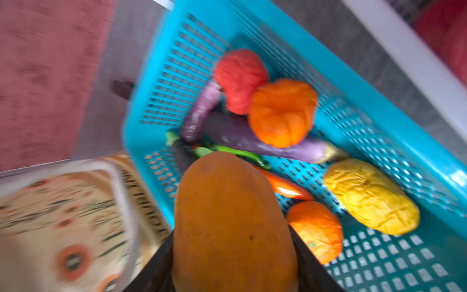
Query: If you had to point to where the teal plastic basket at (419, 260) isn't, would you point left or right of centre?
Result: left
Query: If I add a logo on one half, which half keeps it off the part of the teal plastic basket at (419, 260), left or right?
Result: left
